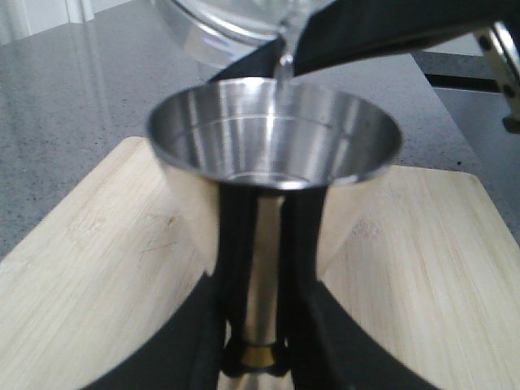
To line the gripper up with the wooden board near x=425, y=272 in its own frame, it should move 9.0 centimeters to the right and 5.1 centimeters down.
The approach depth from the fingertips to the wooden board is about 8.6 centimeters.
